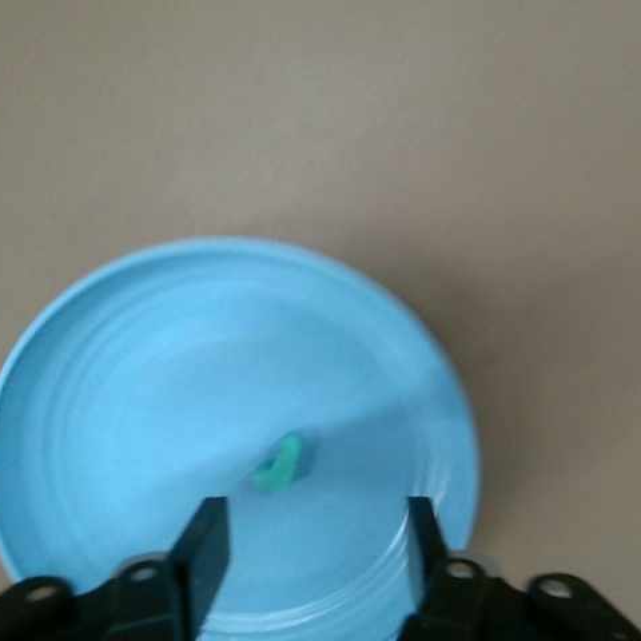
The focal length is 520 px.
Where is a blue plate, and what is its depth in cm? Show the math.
Location: (147, 394)
Edge pixels: (4, 366), (473, 512)
Apparent span = √((473 - 4)² + (512 - 366)²) = 491 px
True span ≈ 19.3 cm
Depth = focal length · true span / apparent span = 520 · 19.3 / 491 = 20.4 cm
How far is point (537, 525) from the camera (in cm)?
24.0
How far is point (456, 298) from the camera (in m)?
0.22
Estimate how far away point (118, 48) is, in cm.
20.0
